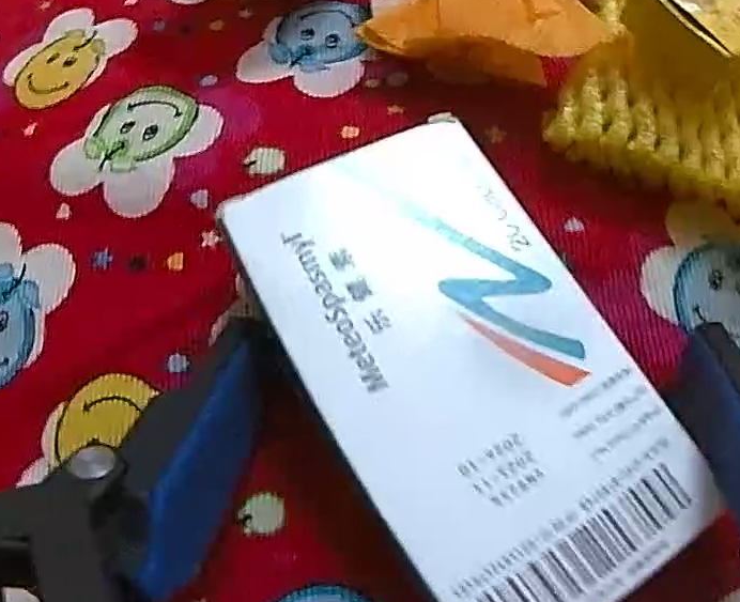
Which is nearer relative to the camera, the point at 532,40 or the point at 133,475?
the point at 133,475

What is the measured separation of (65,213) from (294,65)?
0.067 meters

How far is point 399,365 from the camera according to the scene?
0.102 metres

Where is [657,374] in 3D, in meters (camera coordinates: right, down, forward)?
(0.055, 0.016, 0.120)

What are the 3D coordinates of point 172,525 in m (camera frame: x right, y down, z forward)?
(-0.026, 0.030, 0.080)

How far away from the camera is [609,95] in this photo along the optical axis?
12.6 cm

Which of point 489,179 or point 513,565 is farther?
point 489,179

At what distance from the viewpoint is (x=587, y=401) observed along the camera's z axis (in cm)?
9.8

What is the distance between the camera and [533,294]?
105 mm

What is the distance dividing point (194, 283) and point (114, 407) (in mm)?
30

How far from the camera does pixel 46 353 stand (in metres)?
0.127

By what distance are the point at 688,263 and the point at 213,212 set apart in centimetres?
10.1

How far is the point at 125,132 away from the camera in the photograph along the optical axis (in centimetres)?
14.7

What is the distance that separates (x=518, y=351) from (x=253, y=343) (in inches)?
1.75

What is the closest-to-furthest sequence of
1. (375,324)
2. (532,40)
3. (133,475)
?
1. (133,475)
2. (375,324)
3. (532,40)

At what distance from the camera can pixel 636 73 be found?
0.125 m

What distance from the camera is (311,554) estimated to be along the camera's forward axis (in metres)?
0.111
